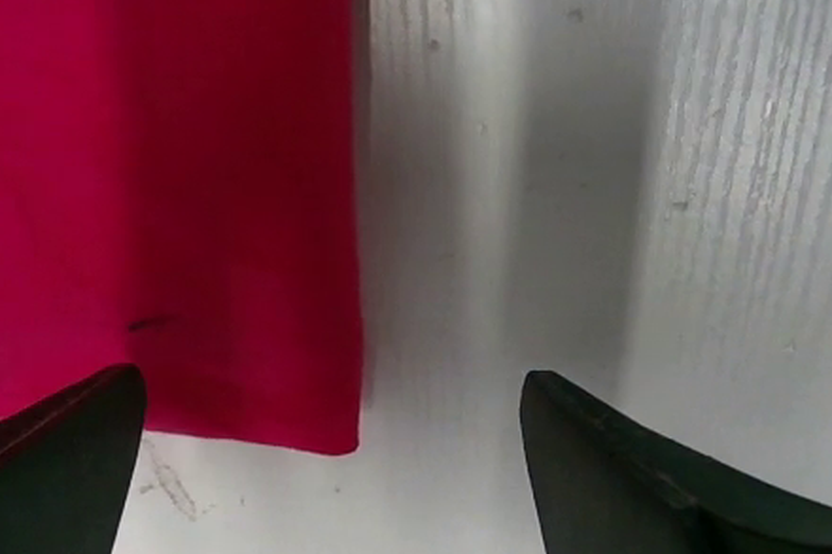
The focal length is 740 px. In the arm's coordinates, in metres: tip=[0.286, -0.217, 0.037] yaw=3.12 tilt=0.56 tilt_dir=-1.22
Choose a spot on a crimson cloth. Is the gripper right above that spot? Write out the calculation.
Crimson cloth: pixel (57, 155)
Going straight down, the gripper lands at: (345, 359)
Error right in the picture ≈ -0.057 m
Error up in the picture ≈ 0.044 m
Picture right, in the arm's axes = (cos(yaw), sin(yaw)) = (cos(3.12), sin(3.12)) = (-1.000, 0.022)
Picture up, in the arm's axes = (-sin(yaw), cos(yaw)) = (-0.022, -1.000)
Move = error right · picture right + error up · picture up = -0.057 · (-1.000, 0.022) + 0.044 · (-0.022, -1.000) = (0.056, -0.045) m
Goal = tip + move = (0.286, -0.217) + (0.056, -0.045) = (0.342, -0.262) m
Length of the move = √(0.056² + (-0.045)²) = 0.072 m
Lined up (within 0.02 m)? 0.072 ≥ 0.02, so no
